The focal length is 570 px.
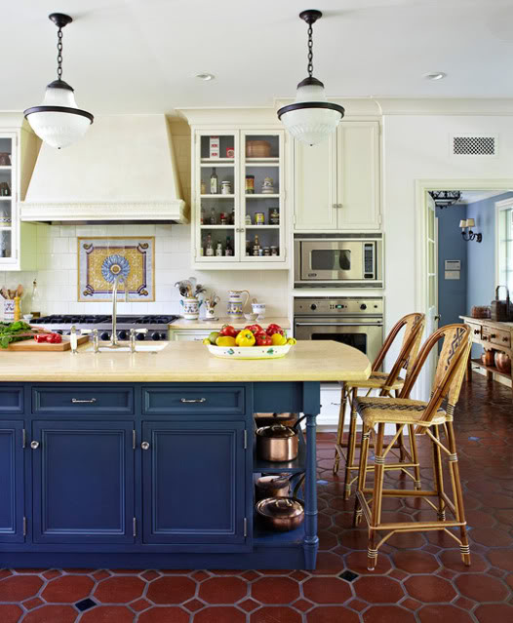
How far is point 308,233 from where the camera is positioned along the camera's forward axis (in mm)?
4922

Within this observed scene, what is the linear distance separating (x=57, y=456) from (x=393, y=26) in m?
3.05

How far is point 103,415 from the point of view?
2496 millimetres

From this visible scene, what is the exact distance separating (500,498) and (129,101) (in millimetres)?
4087

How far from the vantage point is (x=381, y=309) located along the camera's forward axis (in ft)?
16.0

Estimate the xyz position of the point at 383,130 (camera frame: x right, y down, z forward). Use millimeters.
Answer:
(1084, -1545, 4844)

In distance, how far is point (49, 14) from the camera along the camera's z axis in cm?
322

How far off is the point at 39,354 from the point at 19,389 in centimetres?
51

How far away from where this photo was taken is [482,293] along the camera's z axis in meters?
8.44

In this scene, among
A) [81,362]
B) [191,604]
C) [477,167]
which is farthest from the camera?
[477,167]

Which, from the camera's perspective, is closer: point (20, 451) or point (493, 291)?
point (20, 451)

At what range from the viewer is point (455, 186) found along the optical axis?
15.9 ft

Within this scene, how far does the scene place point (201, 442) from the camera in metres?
2.50

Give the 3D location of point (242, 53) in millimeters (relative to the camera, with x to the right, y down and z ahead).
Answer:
(-95, -1741, 3830)

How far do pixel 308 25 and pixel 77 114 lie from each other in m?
1.49

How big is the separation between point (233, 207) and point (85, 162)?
53.9 inches

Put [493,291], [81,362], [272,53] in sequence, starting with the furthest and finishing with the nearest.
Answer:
[493,291]
[272,53]
[81,362]

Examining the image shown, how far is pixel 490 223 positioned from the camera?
806 cm

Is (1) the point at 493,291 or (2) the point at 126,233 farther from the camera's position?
(1) the point at 493,291

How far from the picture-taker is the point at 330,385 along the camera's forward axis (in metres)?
4.93

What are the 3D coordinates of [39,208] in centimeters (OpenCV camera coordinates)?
(-190, -90, 498)

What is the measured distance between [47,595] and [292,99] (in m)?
3.97

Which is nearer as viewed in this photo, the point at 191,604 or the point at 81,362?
the point at 191,604
